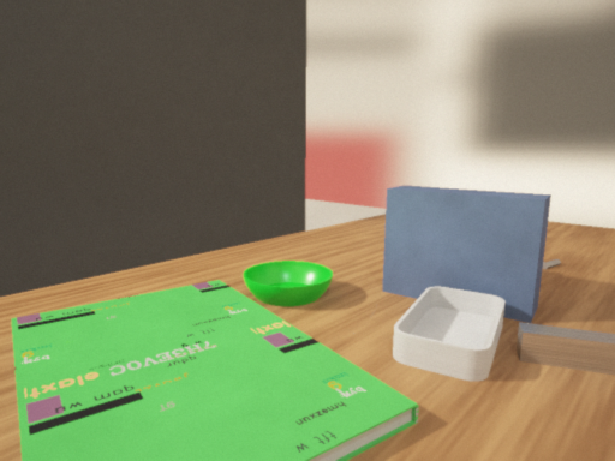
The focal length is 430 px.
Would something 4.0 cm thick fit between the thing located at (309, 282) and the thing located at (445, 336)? Yes
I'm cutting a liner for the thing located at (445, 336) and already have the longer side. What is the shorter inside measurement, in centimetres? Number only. 5.2
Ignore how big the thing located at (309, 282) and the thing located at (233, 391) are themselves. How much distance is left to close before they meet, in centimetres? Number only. 0.8
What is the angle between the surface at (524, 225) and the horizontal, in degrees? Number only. 90
